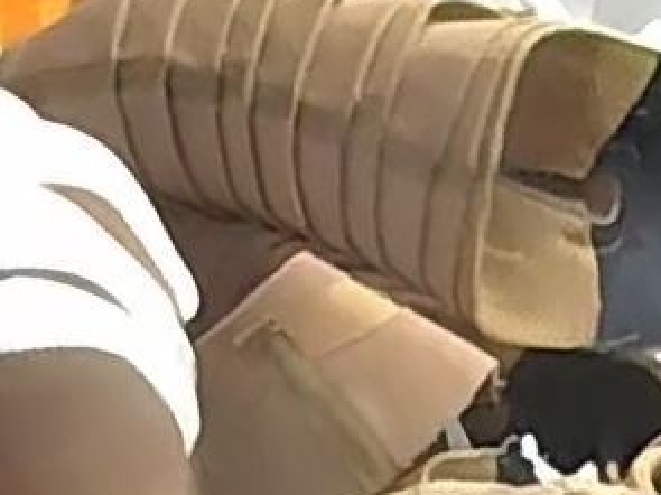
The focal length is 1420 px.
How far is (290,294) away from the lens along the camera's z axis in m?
0.672

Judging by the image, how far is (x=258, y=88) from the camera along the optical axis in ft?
2.651

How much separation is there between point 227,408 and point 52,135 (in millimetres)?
190

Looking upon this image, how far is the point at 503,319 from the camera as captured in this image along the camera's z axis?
822 millimetres

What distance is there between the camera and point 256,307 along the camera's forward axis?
669mm

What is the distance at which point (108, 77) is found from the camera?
845 mm

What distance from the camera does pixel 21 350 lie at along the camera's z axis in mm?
569

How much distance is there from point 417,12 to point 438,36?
1.9cm

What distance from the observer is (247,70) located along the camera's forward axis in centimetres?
80.9

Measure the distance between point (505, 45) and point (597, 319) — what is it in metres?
0.176

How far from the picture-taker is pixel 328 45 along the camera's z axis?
79.7cm

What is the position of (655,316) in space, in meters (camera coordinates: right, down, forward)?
(0.189, 0.041, 0.836)

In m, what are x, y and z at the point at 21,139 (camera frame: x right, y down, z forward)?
(-0.166, -0.058, 0.757)

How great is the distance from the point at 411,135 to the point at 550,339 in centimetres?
14.6

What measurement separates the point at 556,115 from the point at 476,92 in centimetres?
8.4

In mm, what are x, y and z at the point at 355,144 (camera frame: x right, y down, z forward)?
(13, -57, 790)

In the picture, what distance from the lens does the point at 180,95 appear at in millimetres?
825
